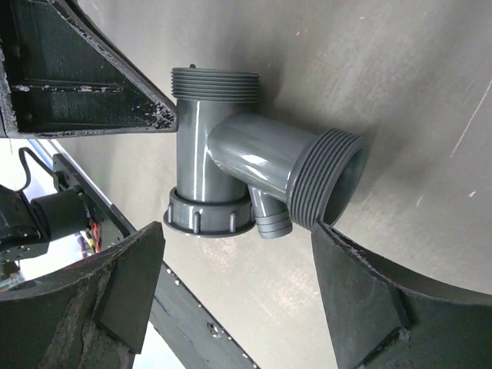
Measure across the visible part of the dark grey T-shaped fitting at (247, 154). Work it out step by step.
Physical size ≈ 11.1 cm
Edge pixels: (177, 150), (365, 161)
Apparent size = √((365 - 177)² + (161 - 150)²) = 188 px
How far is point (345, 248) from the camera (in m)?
0.11
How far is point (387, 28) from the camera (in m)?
0.16
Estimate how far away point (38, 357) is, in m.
0.06
